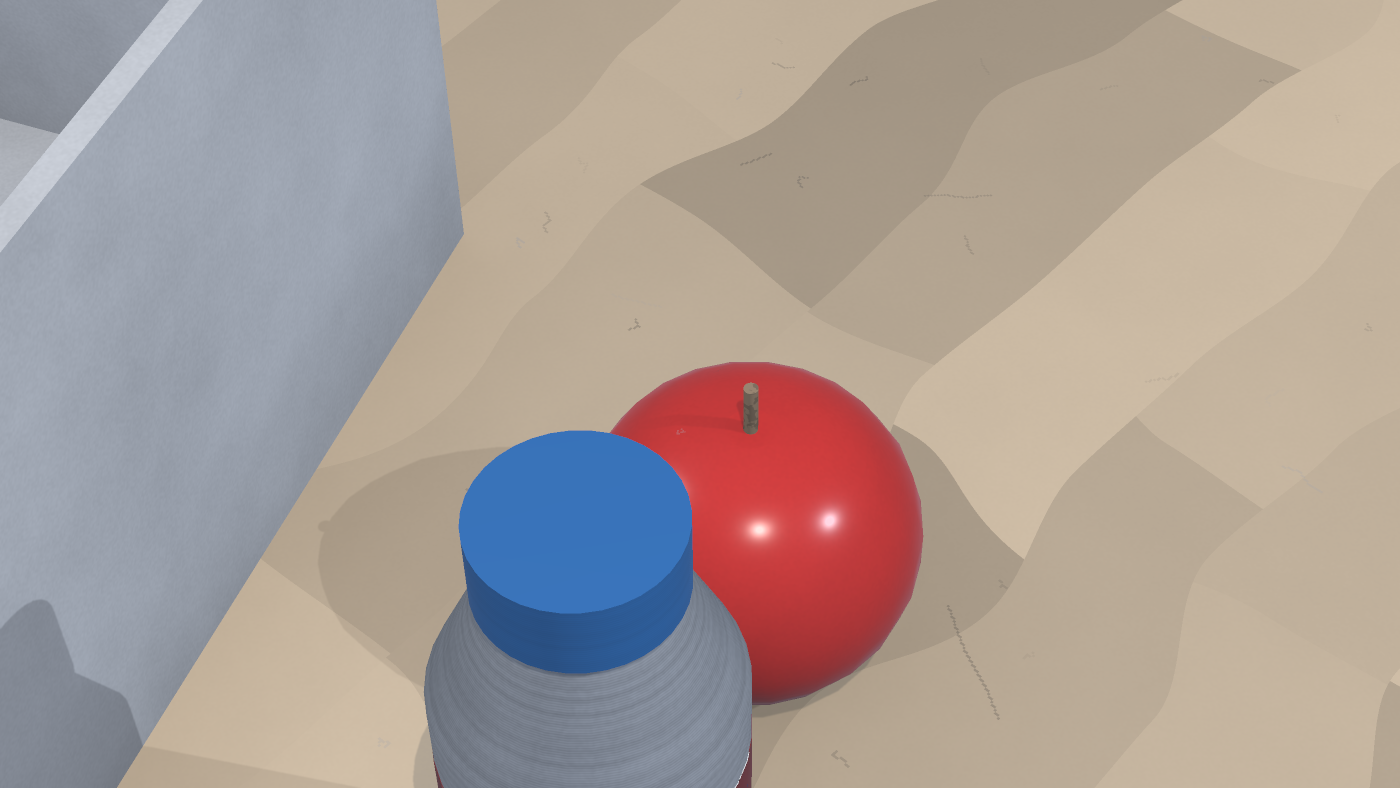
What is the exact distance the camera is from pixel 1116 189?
0.51 meters

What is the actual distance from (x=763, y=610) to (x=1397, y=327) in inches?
6.73

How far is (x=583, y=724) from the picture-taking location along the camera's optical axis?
31.1 centimetres

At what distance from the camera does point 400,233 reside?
0.47 m

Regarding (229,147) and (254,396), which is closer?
(229,147)

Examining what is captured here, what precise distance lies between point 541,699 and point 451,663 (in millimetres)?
18

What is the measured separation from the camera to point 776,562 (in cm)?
38.8

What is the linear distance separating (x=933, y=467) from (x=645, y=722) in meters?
0.16

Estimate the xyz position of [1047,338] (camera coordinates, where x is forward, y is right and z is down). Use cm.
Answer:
(48.5, 7.1, -1.1)

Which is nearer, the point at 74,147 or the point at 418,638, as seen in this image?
the point at 74,147

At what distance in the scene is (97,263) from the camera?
1.188ft

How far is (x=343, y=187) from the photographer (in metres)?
0.44

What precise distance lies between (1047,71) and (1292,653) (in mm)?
163

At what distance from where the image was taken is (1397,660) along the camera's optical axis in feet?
1.42

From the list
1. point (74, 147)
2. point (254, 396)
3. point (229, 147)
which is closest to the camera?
point (74, 147)

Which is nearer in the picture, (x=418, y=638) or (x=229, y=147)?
(x=229, y=147)

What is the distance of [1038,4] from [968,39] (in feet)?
0.07

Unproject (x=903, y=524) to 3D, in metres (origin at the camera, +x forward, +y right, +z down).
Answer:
(0.402, 0.034, 0.022)

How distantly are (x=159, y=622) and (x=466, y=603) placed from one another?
11.5 centimetres

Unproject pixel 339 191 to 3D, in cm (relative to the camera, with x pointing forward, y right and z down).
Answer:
(44.0, -6.7, -3.7)

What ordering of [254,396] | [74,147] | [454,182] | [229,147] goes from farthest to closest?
[454,182] → [254,396] → [229,147] → [74,147]

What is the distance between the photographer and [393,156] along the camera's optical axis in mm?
460

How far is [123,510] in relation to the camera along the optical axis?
39.2 cm
